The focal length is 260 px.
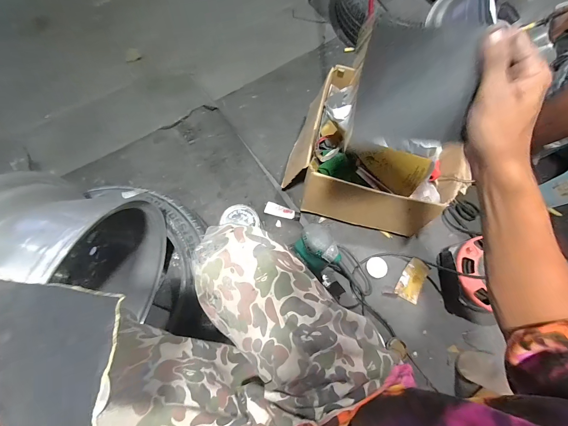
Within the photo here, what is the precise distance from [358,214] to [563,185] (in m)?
0.64

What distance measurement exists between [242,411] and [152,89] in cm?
96.5

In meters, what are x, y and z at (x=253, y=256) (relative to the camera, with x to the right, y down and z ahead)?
(-0.039, 0.058, 0.346)

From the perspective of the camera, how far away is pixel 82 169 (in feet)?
2.68

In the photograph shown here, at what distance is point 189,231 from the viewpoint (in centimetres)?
63.5

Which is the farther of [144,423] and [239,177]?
[239,177]

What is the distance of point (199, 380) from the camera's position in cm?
38.8

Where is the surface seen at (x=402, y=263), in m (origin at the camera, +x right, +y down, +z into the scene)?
(0.351, 0.150, 0.779)

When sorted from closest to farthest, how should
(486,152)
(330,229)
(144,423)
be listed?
(486,152), (144,423), (330,229)

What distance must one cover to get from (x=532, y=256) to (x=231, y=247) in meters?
0.34

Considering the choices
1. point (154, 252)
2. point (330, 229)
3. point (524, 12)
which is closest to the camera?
point (154, 252)

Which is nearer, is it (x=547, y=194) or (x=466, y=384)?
(x=466, y=384)

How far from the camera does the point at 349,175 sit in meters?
0.74

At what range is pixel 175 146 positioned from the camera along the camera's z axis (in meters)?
0.86

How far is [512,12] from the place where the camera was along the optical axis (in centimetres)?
94.0

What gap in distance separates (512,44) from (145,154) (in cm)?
88.8

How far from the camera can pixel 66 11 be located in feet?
4.12

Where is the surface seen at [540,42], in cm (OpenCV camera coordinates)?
(81.3, -54.2, 83.8)

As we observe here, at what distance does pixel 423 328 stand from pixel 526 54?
68.6 cm

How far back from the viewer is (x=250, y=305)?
33.6 cm

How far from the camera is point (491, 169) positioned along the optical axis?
0.28 meters

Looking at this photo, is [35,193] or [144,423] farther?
[35,193]

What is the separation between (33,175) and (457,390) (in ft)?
3.51
